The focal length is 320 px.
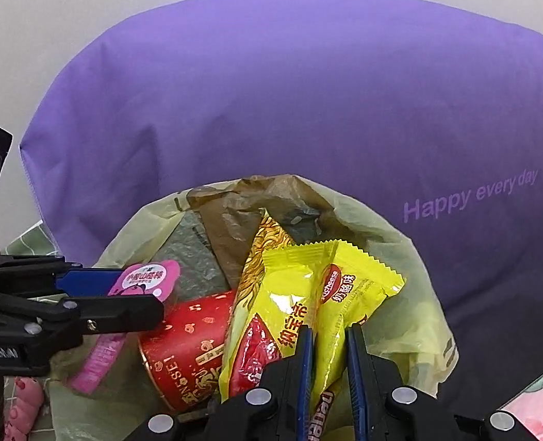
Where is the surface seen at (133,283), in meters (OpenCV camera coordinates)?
(-0.080, 0.033, 0.169)

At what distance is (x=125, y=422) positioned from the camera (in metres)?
0.15

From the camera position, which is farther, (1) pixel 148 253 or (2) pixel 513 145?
(2) pixel 513 145

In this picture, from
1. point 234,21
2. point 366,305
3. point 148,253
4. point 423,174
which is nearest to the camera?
point 366,305

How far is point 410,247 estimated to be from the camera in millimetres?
153

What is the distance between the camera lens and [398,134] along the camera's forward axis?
0.30 m

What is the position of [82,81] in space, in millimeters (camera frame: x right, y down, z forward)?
(-215, -158, 286)

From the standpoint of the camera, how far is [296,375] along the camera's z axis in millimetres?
85

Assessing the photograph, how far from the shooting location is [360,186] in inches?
12.39

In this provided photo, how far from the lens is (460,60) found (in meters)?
0.30

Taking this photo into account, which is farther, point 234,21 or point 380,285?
point 234,21

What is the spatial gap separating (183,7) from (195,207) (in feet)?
0.79

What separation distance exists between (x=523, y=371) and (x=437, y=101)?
0.39 m

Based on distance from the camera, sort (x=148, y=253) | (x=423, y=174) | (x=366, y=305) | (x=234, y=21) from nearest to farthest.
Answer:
(x=366, y=305) → (x=148, y=253) → (x=234, y=21) → (x=423, y=174)

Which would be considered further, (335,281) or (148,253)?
(148,253)

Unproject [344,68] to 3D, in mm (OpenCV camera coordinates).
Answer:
(65, -150, 281)

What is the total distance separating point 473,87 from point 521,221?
24.7 cm

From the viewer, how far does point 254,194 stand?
21.4 cm

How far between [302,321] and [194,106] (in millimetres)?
213

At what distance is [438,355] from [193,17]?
0.36 m

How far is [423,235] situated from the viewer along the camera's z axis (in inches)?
14.11

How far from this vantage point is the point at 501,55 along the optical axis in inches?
12.59

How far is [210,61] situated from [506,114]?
1.233 feet
